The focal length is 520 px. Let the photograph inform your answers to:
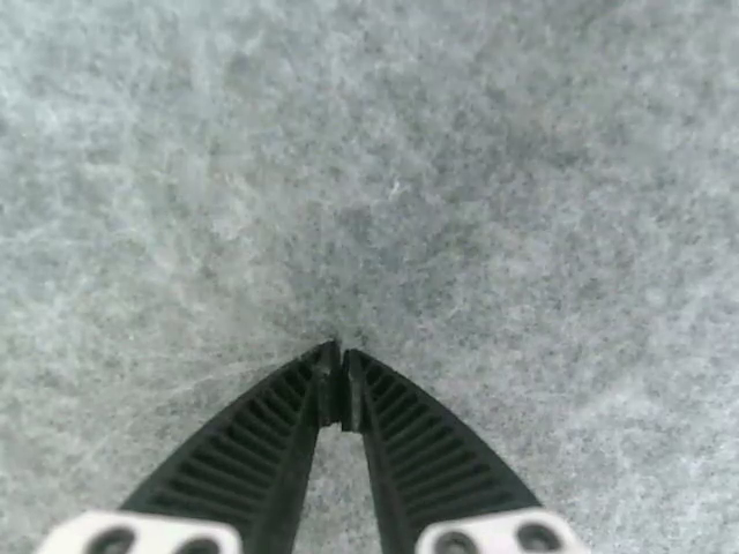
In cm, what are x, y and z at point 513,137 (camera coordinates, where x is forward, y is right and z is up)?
(11.5, 3.3, 2.9)

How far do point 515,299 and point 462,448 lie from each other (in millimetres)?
44

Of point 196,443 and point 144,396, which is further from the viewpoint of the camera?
point 144,396

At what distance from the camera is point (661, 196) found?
120 millimetres

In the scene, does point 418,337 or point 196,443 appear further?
point 418,337

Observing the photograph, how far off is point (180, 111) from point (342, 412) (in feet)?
0.241

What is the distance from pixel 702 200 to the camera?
12.1cm

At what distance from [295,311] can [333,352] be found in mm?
13

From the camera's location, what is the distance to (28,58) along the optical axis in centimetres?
10.9

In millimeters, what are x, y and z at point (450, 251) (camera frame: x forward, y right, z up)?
(120, 20, 5)

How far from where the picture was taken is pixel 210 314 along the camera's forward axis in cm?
12.1

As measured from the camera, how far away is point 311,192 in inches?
4.55

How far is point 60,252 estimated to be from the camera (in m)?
0.118

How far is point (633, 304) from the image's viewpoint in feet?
0.412

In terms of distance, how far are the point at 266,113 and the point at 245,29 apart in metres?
0.017

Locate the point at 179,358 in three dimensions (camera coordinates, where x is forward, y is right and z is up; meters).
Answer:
(0.123, -0.043, -0.020)

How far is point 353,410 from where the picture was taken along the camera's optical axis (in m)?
0.109

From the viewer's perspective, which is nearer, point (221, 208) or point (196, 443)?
point (196, 443)

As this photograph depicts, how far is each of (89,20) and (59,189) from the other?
3.6 cm

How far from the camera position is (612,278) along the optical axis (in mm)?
124

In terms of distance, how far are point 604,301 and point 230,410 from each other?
88 mm
